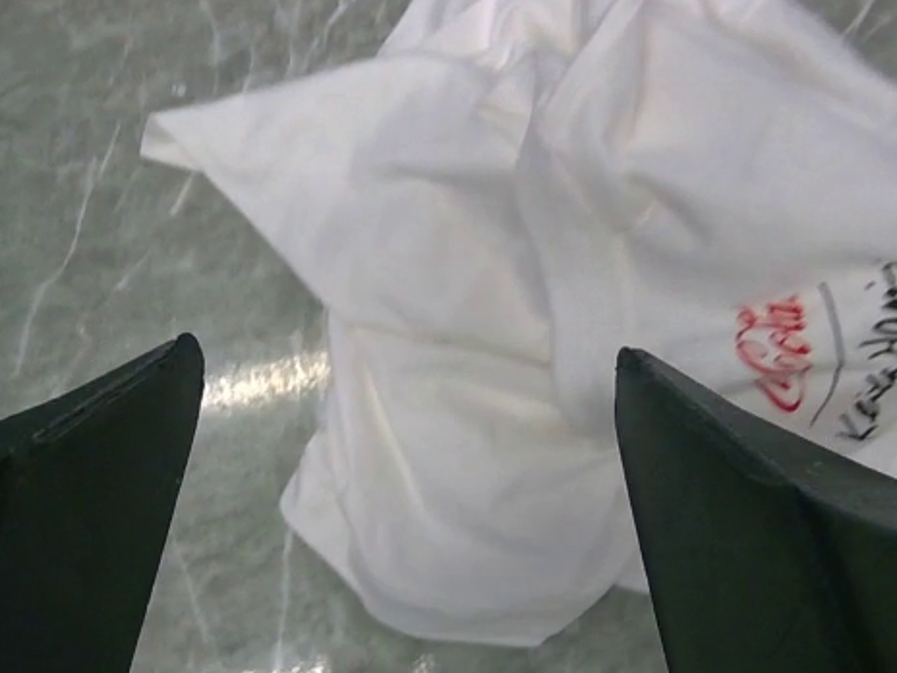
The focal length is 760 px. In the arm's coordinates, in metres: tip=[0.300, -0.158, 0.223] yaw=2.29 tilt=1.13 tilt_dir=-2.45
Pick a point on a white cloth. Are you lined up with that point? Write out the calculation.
White cloth: pixel (604, 146)
Going straight down, the gripper lands at: (401, 419)
Offset right in the picture ~ 0.062 m
Offset up in the picture ~ 0.080 m
Picture right, in the arm's axes = (cos(yaw), sin(yaw)) = (cos(2.29), sin(2.29)) = (-0.659, 0.752)
Picture up, in the arm's axes = (-sin(yaw), cos(yaw)) = (-0.752, -0.659)
Move = offset right * picture right + offset up * picture up = 0.062 * (-0.659, 0.752) + 0.080 * (-0.752, -0.659) = (-0.101, -0.006) m
New position = tip + move = (0.300, -0.158) + (-0.101, -0.006) = (0.199, -0.164) m
Length of the move = sqrt((-0.101)**2 + (-0.006)**2) = 0.101 m
Lined up (within 0.02 m)? 0.101 >= 0.02, so no
